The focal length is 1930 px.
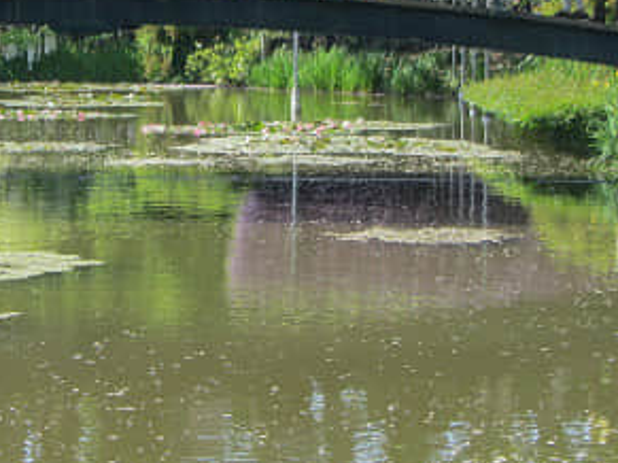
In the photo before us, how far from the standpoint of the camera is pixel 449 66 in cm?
4062

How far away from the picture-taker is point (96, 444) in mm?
8924

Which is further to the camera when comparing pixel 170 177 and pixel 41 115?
pixel 41 115

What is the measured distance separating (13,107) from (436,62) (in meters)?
10.2

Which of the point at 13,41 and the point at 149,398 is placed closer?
the point at 149,398

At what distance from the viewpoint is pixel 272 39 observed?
45181 mm

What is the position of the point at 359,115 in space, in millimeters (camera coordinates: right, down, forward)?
(838, -1905, 31817)

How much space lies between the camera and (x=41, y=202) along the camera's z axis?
1854cm

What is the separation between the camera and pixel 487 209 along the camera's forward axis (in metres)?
18.4

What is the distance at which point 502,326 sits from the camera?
12143 millimetres

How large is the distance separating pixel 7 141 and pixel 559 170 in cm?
803

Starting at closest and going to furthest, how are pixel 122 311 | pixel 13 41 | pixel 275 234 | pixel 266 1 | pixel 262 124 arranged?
1. pixel 122 311
2. pixel 275 234
3. pixel 266 1
4. pixel 262 124
5. pixel 13 41

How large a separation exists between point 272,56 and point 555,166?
2100 cm

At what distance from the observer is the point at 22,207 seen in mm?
18201

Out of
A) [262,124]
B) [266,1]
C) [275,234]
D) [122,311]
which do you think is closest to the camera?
[122,311]

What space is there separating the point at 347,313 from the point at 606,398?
2.73m

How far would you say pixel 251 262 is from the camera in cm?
1474

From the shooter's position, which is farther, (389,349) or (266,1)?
(266,1)

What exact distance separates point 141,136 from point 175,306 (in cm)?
1462

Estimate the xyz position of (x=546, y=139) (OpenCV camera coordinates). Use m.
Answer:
(3.26, -1.28, 26.79)

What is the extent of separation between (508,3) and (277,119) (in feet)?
36.0

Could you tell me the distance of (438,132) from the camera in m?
28.1

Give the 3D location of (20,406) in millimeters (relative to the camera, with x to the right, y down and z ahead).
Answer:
(-1448, 881, 9644)
